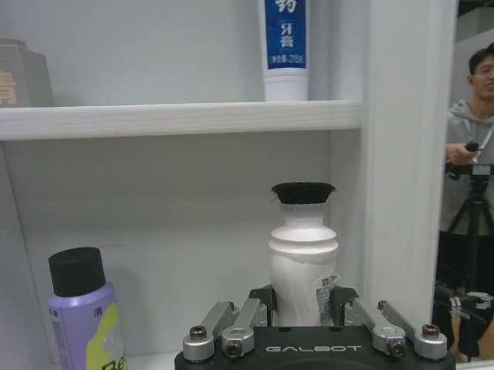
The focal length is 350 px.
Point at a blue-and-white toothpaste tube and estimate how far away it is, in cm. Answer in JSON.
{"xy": [285, 49], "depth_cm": 22.5}
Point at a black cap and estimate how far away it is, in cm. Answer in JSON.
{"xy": [77, 272], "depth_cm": 22.8}
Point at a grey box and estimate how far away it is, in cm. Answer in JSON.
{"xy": [19, 74], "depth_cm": 19.5}
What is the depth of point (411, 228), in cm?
20.4
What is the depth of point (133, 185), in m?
0.278
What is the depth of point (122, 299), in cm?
30.4
